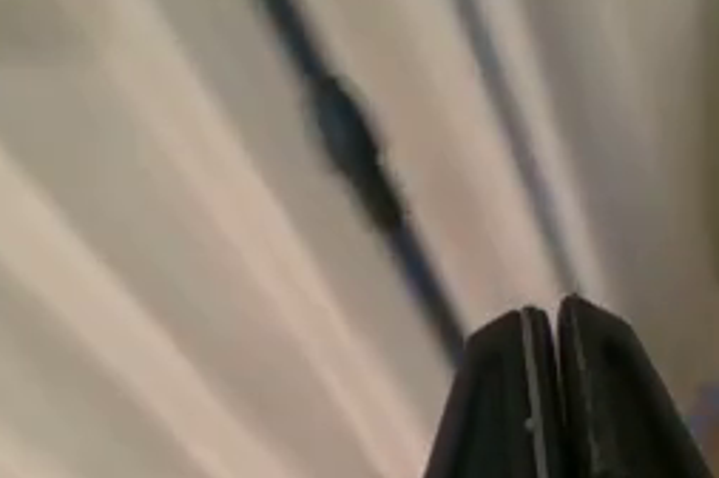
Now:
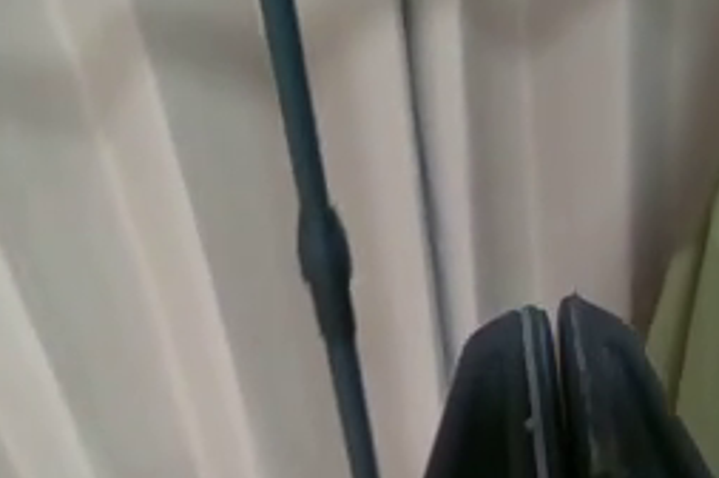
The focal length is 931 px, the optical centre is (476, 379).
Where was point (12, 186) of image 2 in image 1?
[28, 122]
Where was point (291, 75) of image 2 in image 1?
out of view
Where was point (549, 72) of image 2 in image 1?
out of view
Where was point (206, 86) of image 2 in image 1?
out of view
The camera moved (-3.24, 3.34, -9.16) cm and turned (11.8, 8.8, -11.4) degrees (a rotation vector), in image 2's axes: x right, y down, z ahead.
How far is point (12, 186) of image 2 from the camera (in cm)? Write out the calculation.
Same point in image 1: (28, 122)
Lens distortion: small
With the camera's turn undone = (28, 122) rotated by (-11.8, -8.8, 11.4) degrees = (-91, 206)
Disparity in x = -91 - 12 = -103 px
Pixels from centre = -91 - 476 = -567 px
Depth = (focal length × move right - pixels from centre × move ahead) / disparity = (931 × (-3.24) - (-567) × (-9.16)) / (-103) = (-3016.44 - 5193.72) / (-103) = -8210.16 / (-103) = 79.7 cm
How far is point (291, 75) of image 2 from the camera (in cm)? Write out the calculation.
Same point in image 1: out of view, so can't triangulate
Depth ≈ 53.0 cm
